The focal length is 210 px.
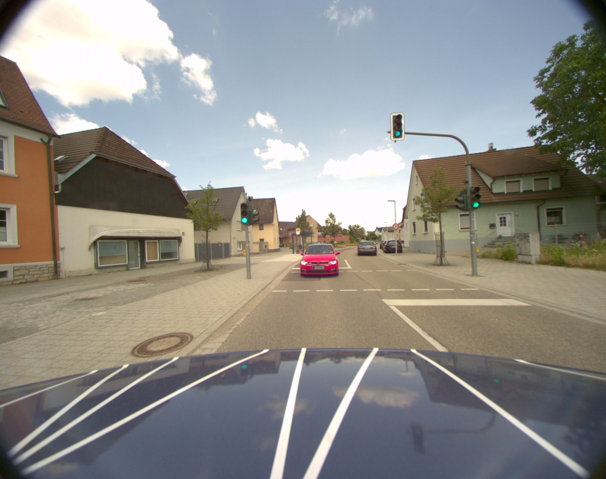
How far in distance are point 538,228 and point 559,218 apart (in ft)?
5.87

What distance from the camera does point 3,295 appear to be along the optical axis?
8.09 meters

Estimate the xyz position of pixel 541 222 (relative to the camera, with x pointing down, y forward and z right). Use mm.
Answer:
(-1601, 17340, 19309)

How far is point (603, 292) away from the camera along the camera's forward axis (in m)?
5.75

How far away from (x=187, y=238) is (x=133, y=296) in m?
13.0

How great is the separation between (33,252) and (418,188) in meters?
29.2

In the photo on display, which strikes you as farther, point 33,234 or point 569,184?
point 569,184

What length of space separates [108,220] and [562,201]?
1312 inches

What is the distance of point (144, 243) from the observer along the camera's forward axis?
600 inches

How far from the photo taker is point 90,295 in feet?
24.6

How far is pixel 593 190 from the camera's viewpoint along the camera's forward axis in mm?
16395

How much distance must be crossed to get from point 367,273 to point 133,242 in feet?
52.3

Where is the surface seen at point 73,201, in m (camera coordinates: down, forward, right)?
(-2.26, 11.92, -12.95)

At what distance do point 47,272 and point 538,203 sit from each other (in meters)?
33.2

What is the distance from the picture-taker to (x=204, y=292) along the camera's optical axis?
7325 mm

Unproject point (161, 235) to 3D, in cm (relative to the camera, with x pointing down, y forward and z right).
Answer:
(-45, 1586, -1061)

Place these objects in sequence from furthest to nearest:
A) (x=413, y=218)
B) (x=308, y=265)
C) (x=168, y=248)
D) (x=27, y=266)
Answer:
(x=413, y=218) > (x=168, y=248) > (x=27, y=266) > (x=308, y=265)

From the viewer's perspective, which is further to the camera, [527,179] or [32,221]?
[527,179]

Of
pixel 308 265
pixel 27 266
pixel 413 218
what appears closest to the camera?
pixel 308 265

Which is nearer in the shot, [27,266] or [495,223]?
[27,266]

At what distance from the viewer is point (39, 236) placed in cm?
1075

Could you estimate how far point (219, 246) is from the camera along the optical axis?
2334 centimetres

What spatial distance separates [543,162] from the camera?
1819 centimetres
